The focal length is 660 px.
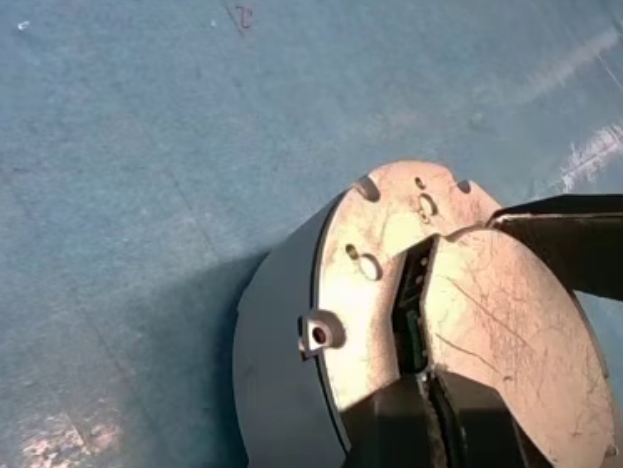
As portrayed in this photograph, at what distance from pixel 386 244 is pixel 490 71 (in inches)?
7.37

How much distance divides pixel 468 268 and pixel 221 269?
5.4 centimetres

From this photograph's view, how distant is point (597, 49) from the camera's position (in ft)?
1.289

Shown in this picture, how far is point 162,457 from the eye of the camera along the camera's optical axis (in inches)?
4.62

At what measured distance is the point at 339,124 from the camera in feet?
0.642

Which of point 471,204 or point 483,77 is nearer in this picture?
point 471,204

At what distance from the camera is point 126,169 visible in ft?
0.463

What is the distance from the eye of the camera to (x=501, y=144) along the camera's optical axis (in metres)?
0.257

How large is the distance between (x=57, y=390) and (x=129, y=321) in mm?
19

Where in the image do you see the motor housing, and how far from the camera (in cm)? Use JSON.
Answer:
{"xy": [291, 385], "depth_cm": 10.2}

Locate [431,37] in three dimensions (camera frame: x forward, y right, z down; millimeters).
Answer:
(257, 47, -75)

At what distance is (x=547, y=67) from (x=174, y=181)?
241mm

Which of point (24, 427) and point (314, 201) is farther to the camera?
point (314, 201)

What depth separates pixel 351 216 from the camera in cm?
11.5

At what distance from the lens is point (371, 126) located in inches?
8.11

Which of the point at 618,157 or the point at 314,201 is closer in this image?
the point at 314,201

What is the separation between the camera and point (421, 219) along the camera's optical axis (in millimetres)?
126

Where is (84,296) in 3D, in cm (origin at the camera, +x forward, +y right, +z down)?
(12.3, -4.1, 1.2)
